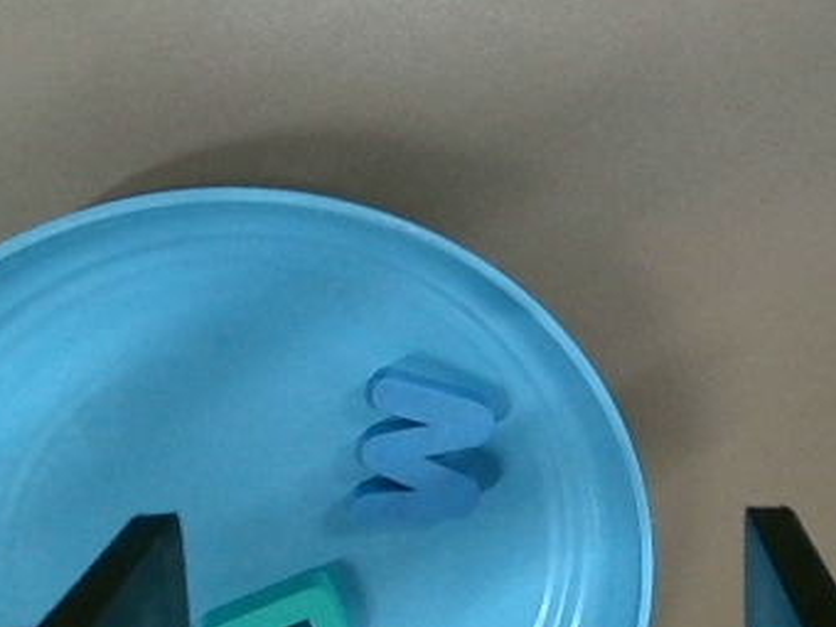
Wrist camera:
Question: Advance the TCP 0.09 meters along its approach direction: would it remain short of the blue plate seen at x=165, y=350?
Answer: no

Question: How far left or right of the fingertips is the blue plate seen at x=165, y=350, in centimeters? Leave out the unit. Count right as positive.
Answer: -7.5

